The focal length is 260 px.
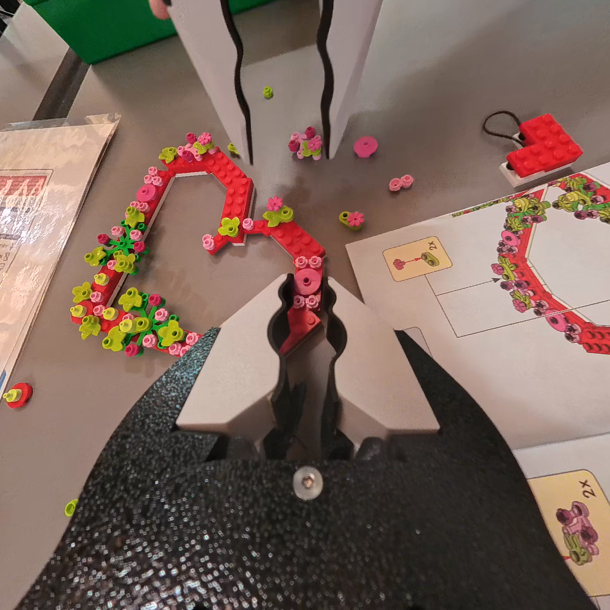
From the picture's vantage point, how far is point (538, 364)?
117mm

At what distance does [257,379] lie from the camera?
0.075 m

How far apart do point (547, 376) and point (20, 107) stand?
0.520 metres

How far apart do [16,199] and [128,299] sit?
0.642 ft

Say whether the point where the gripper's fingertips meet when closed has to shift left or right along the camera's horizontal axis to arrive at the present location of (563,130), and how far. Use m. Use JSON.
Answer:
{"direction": "right", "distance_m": 0.146}

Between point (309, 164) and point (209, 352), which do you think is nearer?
point (209, 352)

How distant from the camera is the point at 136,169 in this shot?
0.218 metres

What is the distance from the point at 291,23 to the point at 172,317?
28.6cm

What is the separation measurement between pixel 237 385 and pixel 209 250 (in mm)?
122

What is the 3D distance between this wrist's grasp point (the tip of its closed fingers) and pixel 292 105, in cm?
15.5

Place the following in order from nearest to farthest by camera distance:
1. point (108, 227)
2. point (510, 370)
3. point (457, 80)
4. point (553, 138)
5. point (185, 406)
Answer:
point (185, 406) < point (510, 370) < point (553, 138) < point (457, 80) < point (108, 227)

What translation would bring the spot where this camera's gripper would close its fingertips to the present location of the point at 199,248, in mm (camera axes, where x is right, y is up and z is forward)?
(-75, 25, 29)

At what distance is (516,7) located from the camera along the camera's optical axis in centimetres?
19.0

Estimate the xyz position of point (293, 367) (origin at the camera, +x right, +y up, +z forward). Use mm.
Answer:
(-7, -35, 145)

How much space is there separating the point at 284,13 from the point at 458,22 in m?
0.156

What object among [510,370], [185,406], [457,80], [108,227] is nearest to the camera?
[185,406]

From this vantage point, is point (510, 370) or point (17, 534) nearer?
point (510, 370)

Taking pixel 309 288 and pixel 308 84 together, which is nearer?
pixel 309 288

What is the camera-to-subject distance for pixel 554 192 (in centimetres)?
14.3

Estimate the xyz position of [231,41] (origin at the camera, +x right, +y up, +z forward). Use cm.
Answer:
(-3.0, 10.6, 10.3)

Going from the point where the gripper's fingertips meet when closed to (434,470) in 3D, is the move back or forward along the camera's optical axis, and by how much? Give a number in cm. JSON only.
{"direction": "back", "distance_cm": 9.7}

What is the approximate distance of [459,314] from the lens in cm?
13.1

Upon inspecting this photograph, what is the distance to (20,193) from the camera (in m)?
0.235

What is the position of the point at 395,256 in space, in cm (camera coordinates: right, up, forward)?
(5.3, 2.9, 15.1)

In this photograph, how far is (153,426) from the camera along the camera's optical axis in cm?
6.3

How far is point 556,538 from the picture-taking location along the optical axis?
10.2 centimetres

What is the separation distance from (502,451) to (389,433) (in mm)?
25
